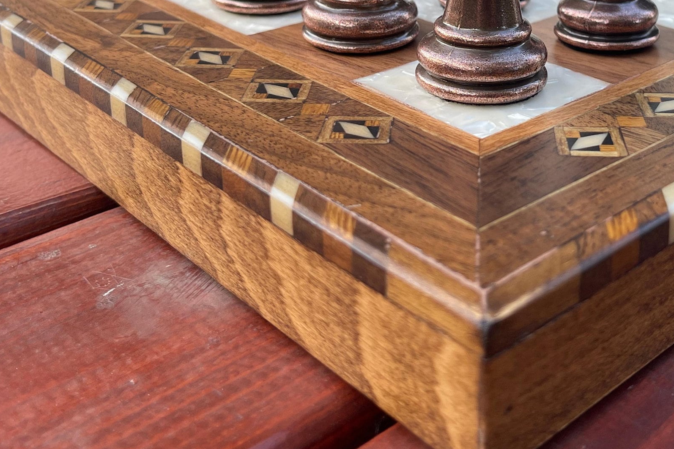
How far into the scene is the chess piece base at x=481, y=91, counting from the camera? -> 26.8 cm.
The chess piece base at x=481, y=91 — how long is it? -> 2.4 cm.
